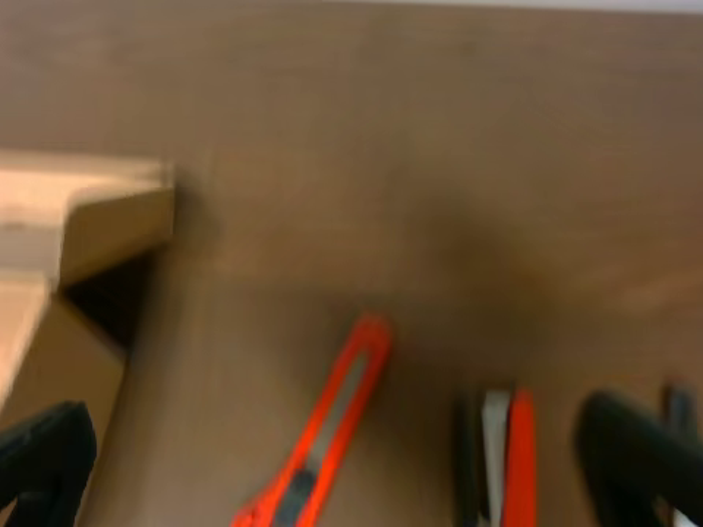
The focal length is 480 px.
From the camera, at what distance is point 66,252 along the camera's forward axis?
0.683ft

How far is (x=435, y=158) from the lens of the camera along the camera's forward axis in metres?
0.374

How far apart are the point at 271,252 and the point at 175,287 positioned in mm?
69

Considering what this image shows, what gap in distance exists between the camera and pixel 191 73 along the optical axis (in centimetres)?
40.9

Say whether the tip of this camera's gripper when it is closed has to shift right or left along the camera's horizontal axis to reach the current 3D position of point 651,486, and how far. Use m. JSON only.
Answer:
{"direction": "right", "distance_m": 0.053}

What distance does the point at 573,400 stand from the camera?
0.286m

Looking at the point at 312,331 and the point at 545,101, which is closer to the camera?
the point at 312,331

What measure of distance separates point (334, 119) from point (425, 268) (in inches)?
5.99

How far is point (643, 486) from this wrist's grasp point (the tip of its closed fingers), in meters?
0.056

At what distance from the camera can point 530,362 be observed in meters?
0.296

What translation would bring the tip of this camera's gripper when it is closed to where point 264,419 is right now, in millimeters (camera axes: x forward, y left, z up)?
(176, 43, -55)

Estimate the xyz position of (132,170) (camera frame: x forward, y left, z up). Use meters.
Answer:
(0.354, 0.169, 0.072)

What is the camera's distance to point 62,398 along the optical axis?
20.6cm

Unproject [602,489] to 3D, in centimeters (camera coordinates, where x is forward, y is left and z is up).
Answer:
(8.9, -4.5, -4.1)

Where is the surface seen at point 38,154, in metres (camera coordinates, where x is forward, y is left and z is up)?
(0.358, 0.248, 0.087)

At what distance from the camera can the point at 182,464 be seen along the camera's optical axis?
0.838 feet

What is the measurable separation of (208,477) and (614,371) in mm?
245

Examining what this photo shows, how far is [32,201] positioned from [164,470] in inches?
8.84

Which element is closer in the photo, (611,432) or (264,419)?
(611,432)

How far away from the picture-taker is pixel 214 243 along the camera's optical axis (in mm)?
327

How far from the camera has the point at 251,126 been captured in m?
0.382

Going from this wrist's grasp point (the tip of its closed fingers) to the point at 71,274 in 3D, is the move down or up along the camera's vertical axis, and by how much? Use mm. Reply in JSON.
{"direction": "up", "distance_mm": 29}

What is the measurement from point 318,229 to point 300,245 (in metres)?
0.018

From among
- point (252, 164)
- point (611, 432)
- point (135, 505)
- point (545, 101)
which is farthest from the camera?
point (545, 101)

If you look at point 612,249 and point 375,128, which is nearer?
point 612,249

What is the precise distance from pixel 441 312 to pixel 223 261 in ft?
0.489

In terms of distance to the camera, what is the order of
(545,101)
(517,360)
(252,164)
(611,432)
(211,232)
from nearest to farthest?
(611,432) → (517,360) → (211,232) → (252,164) → (545,101)
